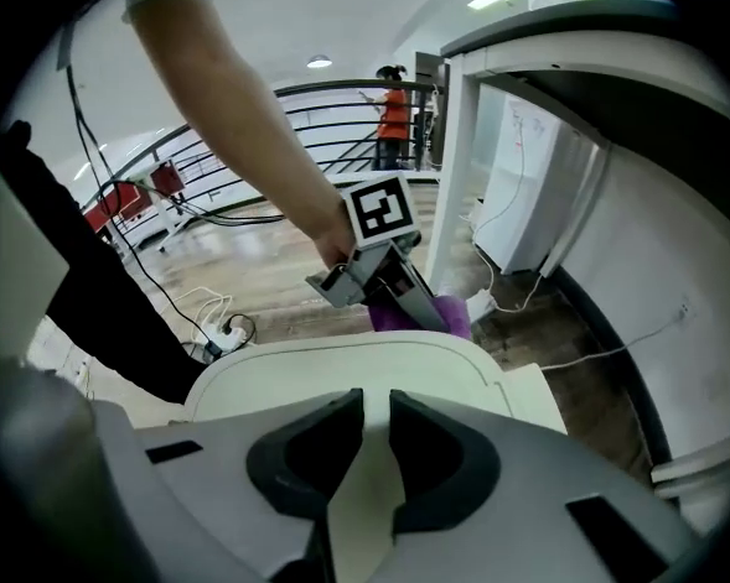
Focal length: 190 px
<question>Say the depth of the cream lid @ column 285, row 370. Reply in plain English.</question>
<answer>It's about 13.3 centimeters away.</answer>
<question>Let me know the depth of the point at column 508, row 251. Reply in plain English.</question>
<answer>That's 70.9 centimeters.</answer>
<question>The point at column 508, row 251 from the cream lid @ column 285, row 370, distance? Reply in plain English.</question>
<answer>94.9 centimeters</answer>
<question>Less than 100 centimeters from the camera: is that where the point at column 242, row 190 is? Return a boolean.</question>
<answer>False</answer>
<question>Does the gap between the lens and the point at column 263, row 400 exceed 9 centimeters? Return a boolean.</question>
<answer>True</answer>
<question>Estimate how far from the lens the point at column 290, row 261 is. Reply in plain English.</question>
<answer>The depth is 92.7 centimeters.</answer>
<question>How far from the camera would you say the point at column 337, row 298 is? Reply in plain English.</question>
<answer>Looks like 22.4 centimeters.</answer>
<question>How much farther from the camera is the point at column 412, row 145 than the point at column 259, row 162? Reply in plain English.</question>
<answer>Around 152.7 centimeters deeper.</answer>
